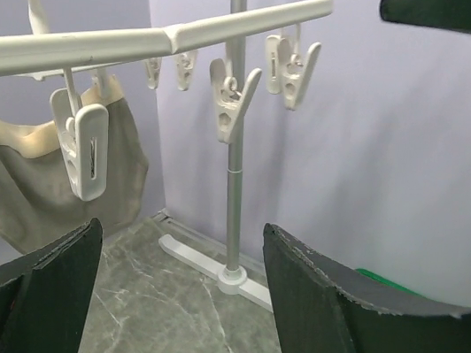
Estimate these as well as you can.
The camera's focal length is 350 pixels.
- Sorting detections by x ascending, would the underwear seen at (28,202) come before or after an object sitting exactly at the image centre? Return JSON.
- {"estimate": "before"}
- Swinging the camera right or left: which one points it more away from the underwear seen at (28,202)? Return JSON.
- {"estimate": "right"}
